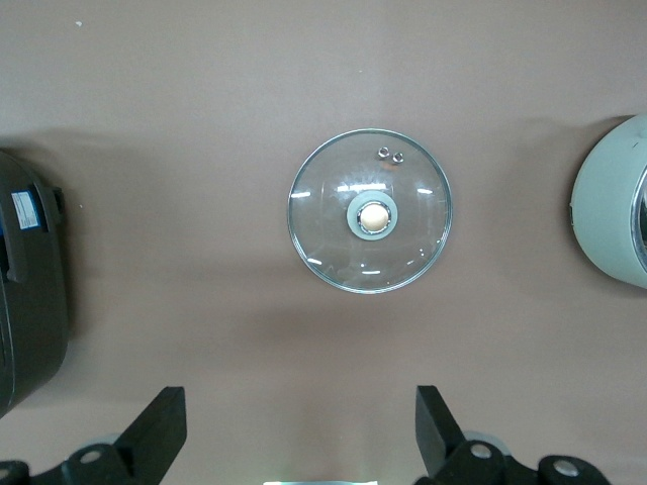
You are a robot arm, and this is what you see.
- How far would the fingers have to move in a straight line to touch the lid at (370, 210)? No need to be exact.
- 39cm
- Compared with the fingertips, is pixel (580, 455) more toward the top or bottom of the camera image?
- bottom
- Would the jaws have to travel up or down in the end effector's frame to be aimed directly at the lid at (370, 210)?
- up
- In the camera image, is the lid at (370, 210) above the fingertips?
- yes
